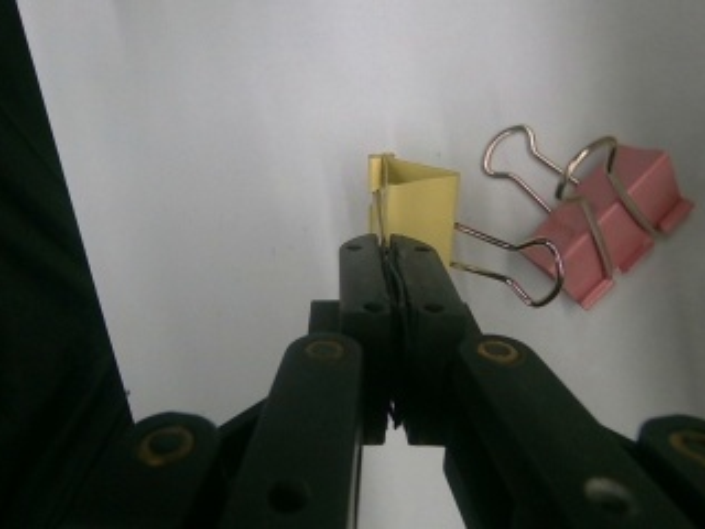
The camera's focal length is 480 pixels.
Is point (x=701, y=56) nearer to the point the photo was taken from than the matt yellow binder clip at (x=419, y=199)?
no
Give an estimate of the distance between point (x=547, y=298) and the matt yellow binder clip at (x=419, y=199). [cm] Leave out the unit.
6.2
Tell me how far into the scene point (x=278, y=214) sits, measured from the camera. [cm] Leave out the unit.
16.1
Between point (x=547, y=298) and point (x=27, y=508), which is further from where the shot was taken?
point (x=27, y=508)
How far into the scene is point (x=657, y=168), counting from the camera? [cm] Leave out the unit.
12.4
distance camera point (x=510, y=126)
[cm] Leave out the unit.
15.0
